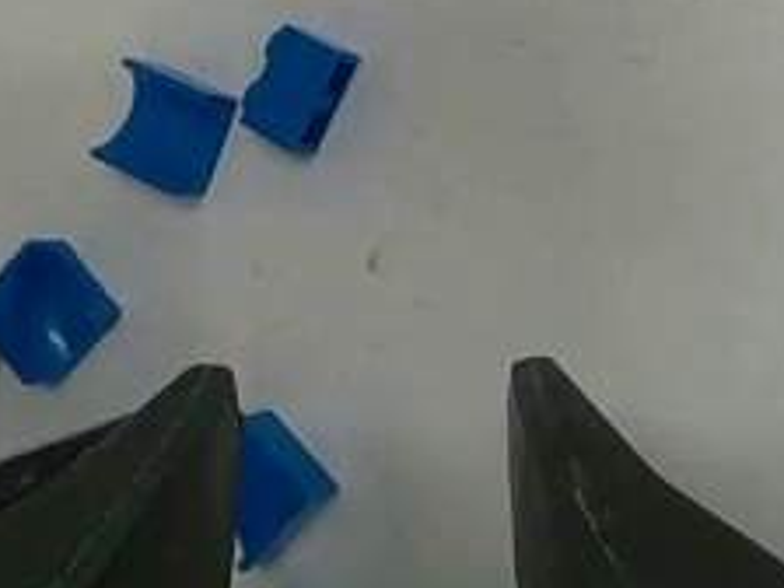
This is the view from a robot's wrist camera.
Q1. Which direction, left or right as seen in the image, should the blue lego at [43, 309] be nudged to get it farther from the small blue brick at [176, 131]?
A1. Left

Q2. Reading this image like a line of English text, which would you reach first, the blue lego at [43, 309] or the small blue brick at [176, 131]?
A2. The blue lego

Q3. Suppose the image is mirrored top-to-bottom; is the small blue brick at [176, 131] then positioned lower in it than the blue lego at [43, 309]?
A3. Yes

